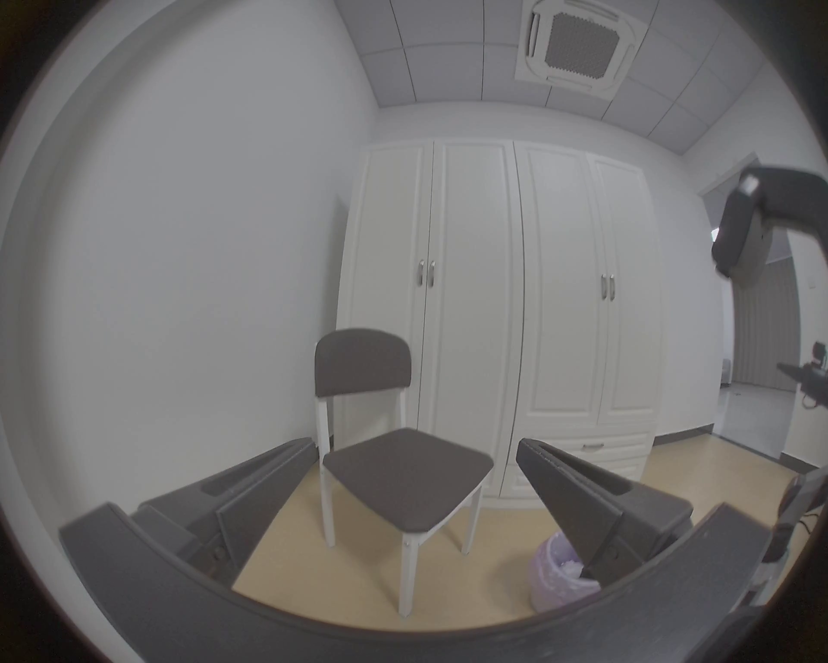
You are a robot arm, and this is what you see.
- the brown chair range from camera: 19.1 in.
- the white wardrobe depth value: 33.2 in.
